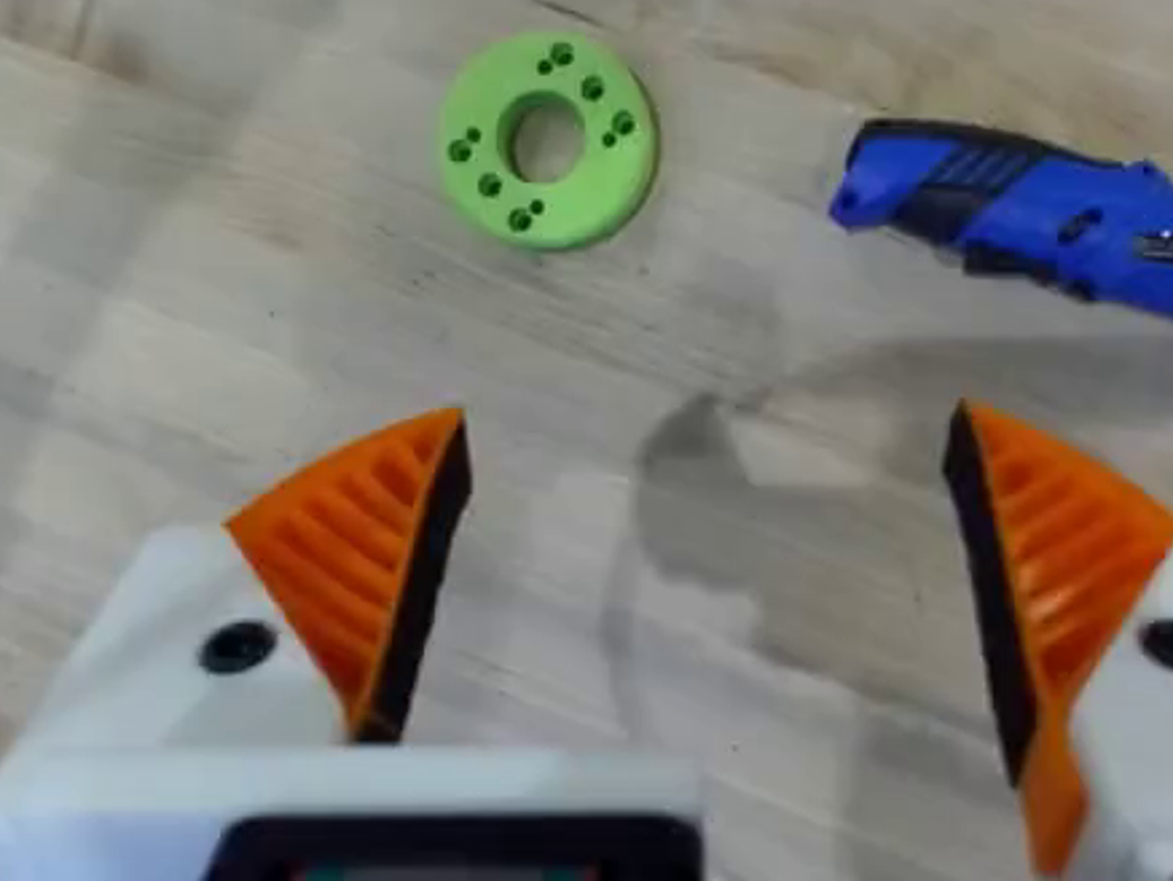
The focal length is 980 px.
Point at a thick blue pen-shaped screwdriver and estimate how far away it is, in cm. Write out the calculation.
Pixel: (1050, 213)
Edge pixels: (1130, 304), (1160, 174)
Apparent size = √((1160 − 1130)² + (304 − 174)²) = 133 px
Real size ≈ 4.8 cm
Distance = focal length × real size ÷ apparent size = 980 × 4.8 ÷ 133 = 35.4 cm
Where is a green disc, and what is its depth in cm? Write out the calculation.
Pixel: (538, 71)
Edge pixels: (438, 141), (656, 141)
Apparent size = 656 − 438 = 218 px
Real size ≈ 9.0 cm
Distance = focal length × real size ÷ apparent size = 980 × 9.0 ÷ 218 = 40.5 cm
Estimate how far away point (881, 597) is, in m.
0.403
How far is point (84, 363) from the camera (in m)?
0.443
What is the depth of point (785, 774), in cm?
40.8
